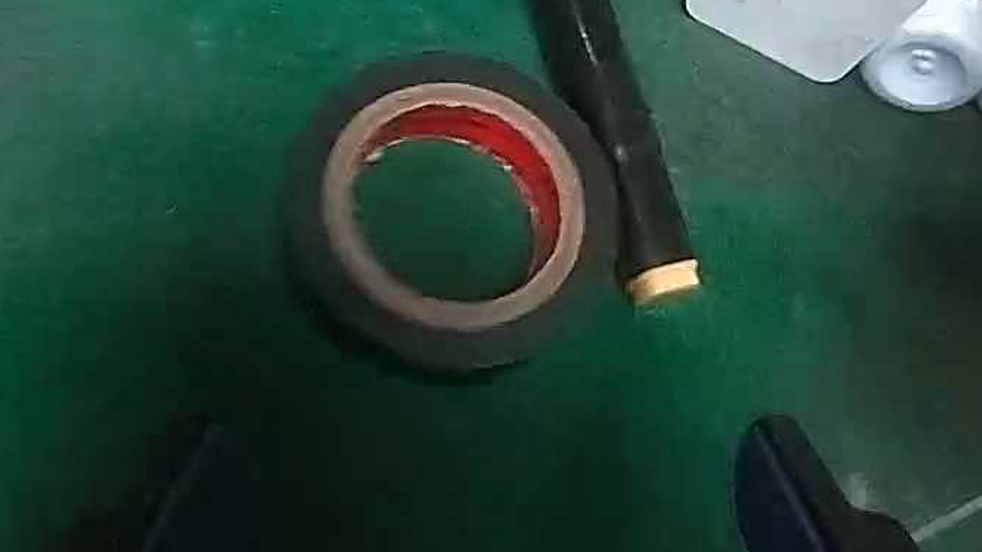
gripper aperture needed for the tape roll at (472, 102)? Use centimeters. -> Approx. 5.7 cm
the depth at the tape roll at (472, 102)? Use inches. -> Approx. 6.6 in
